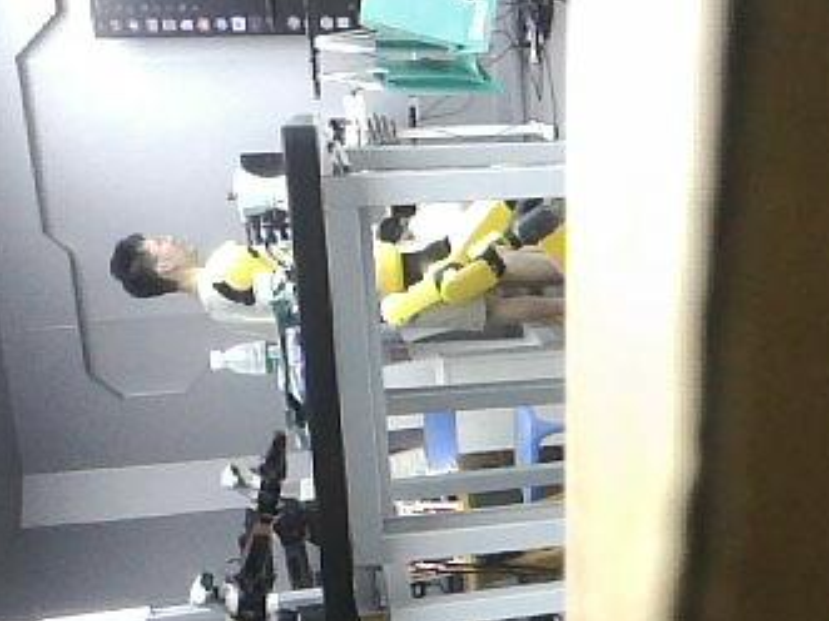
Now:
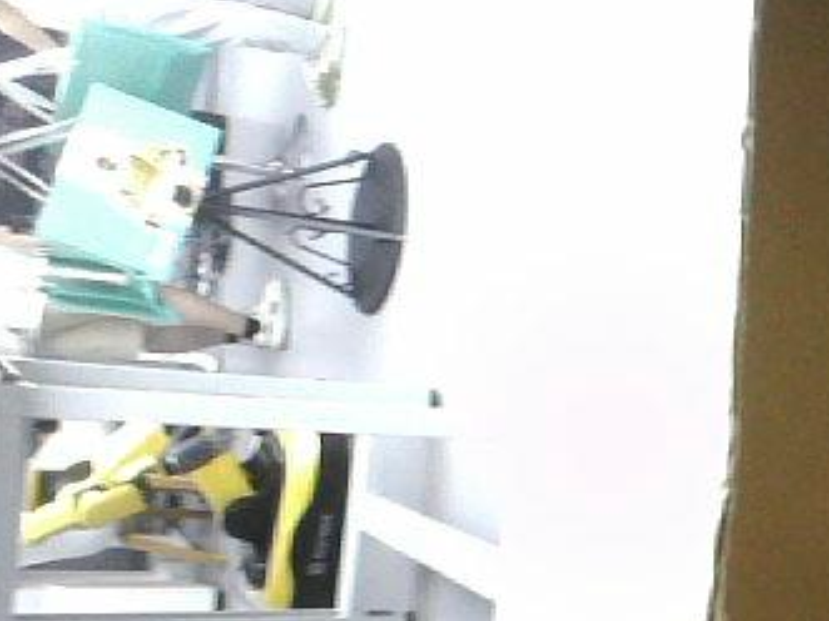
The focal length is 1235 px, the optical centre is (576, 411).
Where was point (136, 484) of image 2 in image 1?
[486, 259]
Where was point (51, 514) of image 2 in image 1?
[417, 294]
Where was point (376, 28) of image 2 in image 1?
out of view
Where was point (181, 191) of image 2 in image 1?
out of view
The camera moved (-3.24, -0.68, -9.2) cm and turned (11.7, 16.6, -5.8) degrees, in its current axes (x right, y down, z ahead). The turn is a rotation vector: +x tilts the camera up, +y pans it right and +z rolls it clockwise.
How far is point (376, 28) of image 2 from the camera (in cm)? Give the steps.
In image 1: out of view, so can't triangulate
Estimated depth ≈ 394.7 cm
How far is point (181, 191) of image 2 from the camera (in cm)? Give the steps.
In image 1: out of view, so can't triangulate
Estimated depth ≈ 332.1 cm
